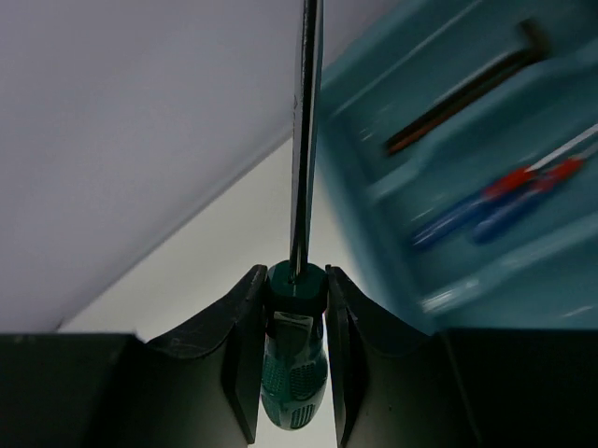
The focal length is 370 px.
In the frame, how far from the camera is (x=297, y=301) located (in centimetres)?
11.6

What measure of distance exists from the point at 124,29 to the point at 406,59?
11.12 inches

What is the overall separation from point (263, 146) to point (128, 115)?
0.185m

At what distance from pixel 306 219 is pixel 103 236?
56.9cm

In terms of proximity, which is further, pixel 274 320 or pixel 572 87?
pixel 572 87

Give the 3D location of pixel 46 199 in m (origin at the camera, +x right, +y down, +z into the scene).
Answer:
(-0.334, -0.031, 0.488)

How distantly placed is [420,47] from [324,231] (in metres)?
0.224

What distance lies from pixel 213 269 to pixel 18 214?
272 millimetres

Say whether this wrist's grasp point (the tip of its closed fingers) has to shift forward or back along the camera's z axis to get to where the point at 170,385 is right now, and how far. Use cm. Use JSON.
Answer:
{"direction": "back", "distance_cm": 10.2}

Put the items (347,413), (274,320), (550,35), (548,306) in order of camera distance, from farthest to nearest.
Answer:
(550,35) → (548,306) → (274,320) → (347,413)

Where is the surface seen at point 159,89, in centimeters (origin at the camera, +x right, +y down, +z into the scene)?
(-15.5, -15.1, 41.5)

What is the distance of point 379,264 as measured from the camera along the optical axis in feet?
1.138

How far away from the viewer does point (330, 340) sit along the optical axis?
4.51 inches

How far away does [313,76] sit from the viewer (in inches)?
3.73

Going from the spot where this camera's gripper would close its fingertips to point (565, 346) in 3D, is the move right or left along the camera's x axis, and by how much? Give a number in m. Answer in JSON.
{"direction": "right", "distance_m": 0.024}

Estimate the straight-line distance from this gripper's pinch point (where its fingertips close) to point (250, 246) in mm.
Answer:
374

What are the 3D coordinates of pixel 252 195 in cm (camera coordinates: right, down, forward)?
(-6.3, -3.9, 53.9)

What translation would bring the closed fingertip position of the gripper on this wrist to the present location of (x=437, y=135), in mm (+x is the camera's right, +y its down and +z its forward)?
(121, -95, 165)

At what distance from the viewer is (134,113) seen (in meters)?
0.429

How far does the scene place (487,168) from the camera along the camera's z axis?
0.332 metres

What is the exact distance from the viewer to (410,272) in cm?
35.8

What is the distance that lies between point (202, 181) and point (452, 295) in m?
0.398

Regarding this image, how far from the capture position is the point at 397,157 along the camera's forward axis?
1.269ft

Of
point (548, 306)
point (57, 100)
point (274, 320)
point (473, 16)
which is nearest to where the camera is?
point (274, 320)

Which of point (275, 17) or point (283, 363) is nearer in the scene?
point (283, 363)

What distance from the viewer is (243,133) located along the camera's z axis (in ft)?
1.678
